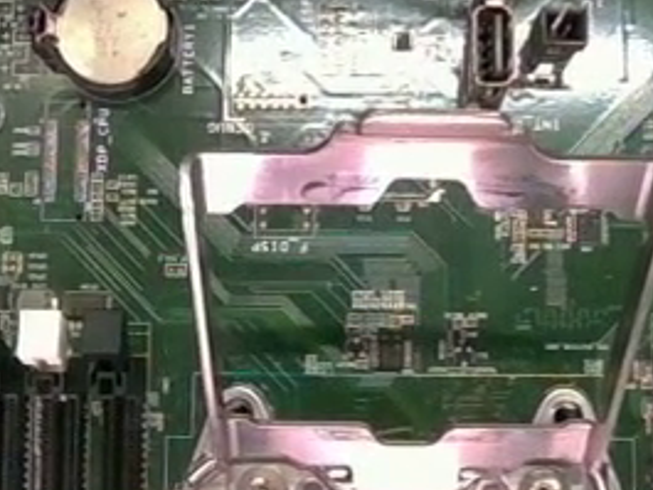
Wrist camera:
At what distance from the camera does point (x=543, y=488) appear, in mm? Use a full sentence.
In this image, the depth of point (x=543, y=488) is roughly 158 millimeters.

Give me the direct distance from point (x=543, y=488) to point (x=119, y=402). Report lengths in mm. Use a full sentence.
Measured in 3D, the distance from point (x=543, y=488) to point (x=119, y=402) is 72 millimeters.

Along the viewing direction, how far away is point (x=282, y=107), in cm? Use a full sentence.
Along the camera's viewing axis, point (x=282, y=107) is 17.5 centimeters out.

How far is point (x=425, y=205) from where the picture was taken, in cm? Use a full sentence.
In this image, the depth of point (x=425, y=205) is roughly 17.1 centimeters.

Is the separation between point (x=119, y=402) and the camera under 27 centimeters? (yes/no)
yes

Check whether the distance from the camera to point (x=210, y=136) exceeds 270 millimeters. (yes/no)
no

